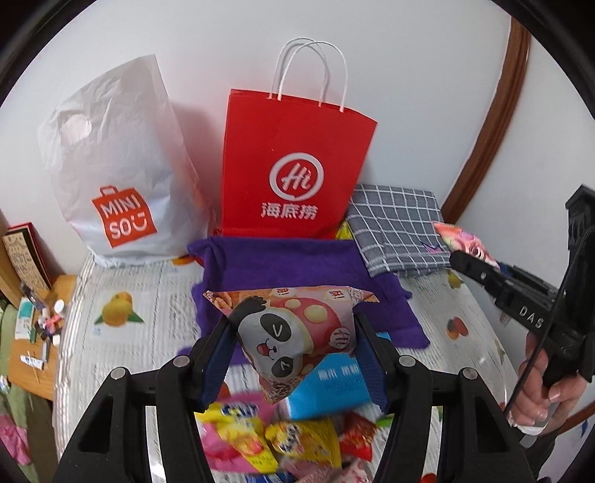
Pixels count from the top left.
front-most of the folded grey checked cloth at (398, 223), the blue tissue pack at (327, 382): the blue tissue pack
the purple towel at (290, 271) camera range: 40.0cm
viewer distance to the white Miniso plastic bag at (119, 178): 21.1cm
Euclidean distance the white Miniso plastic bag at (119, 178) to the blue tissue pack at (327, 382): 34.6cm
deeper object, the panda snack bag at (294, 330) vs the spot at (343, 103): the spot at (343, 103)
